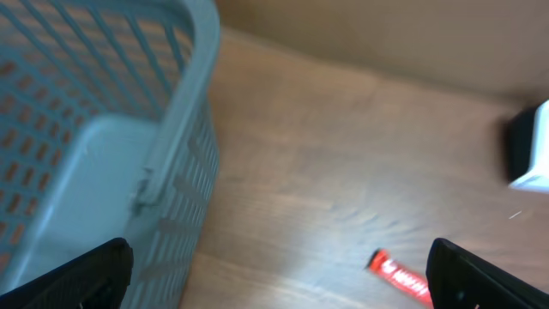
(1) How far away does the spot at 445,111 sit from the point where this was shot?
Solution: 487 mm
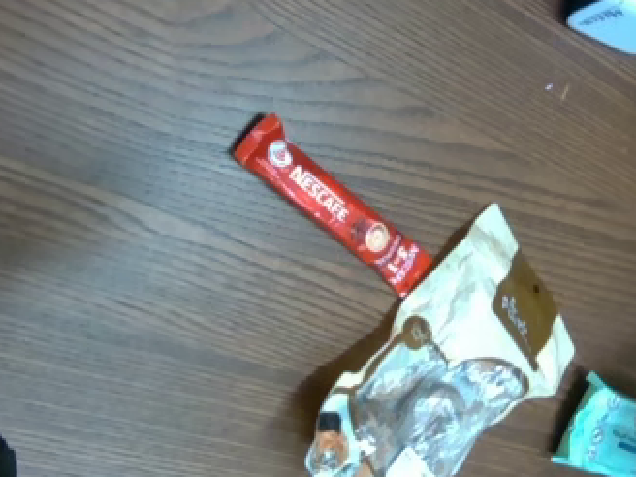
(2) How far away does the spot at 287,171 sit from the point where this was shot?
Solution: 368 mm
